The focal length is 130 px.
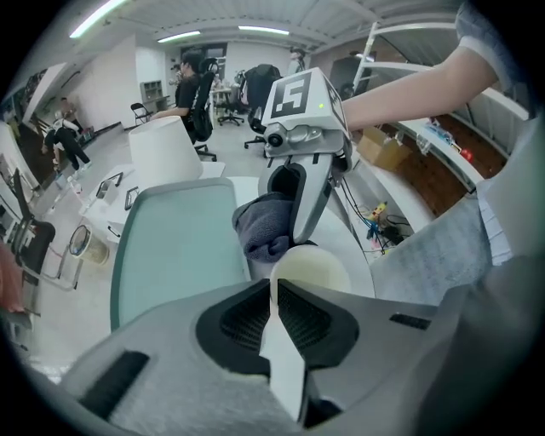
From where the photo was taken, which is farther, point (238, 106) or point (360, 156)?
point (238, 106)

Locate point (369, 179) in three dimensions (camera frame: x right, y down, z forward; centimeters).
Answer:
(129.7, -50.3, 145.4)

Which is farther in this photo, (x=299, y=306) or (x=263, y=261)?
(x=263, y=261)

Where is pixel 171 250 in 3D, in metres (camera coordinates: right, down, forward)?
(-0.171, 0.058, 0.183)

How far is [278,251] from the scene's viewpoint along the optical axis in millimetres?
115

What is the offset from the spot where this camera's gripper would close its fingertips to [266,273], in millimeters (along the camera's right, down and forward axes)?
(-17, 34, 78)

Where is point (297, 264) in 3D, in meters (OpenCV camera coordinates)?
(0.027, 0.051, 0.131)

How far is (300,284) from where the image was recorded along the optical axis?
9.6 cm

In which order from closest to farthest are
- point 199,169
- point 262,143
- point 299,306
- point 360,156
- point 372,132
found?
point 299,306 < point 199,169 < point 372,132 < point 360,156 < point 262,143

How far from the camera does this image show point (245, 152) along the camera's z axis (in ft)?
5.571

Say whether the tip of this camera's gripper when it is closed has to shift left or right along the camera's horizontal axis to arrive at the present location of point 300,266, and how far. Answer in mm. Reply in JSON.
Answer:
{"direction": "right", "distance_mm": 22}

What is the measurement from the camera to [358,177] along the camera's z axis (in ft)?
5.036

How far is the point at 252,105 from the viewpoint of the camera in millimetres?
1188

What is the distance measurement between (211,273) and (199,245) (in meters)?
0.054

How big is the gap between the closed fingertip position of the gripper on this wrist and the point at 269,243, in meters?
0.032

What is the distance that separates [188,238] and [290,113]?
0.240 m

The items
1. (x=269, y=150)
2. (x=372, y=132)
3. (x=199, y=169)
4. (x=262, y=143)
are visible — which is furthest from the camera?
(x=262, y=143)

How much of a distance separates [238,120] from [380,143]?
3.031m

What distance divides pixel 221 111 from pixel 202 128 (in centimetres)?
195.4

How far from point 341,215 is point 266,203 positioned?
1314 millimetres

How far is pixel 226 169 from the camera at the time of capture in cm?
140.6

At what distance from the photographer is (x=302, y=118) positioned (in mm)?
109

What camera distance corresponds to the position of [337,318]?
4.6 cm

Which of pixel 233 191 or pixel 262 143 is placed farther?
pixel 262 143

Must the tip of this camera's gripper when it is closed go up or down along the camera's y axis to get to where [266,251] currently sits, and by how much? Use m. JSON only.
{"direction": "up", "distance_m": 0.023}

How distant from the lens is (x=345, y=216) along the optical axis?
1239 mm

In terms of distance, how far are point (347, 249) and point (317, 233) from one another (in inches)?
2.90
